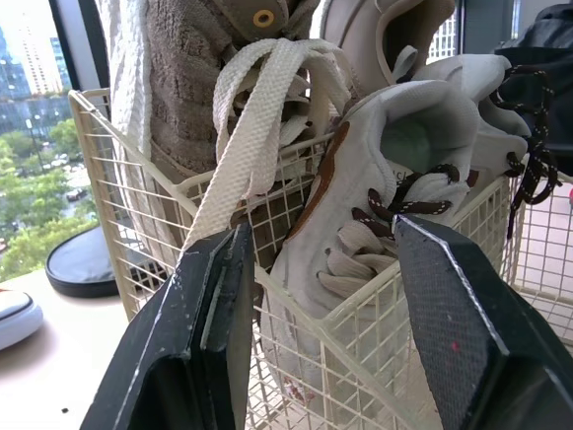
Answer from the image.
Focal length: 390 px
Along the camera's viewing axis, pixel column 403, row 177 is 17.0 cm out.
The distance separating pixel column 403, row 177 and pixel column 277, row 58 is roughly 7.4 cm.
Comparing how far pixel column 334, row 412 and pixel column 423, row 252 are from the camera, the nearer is pixel column 423, row 252.
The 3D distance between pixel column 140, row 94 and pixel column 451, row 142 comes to 14.1 cm.
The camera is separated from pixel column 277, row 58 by 15.4 cm.
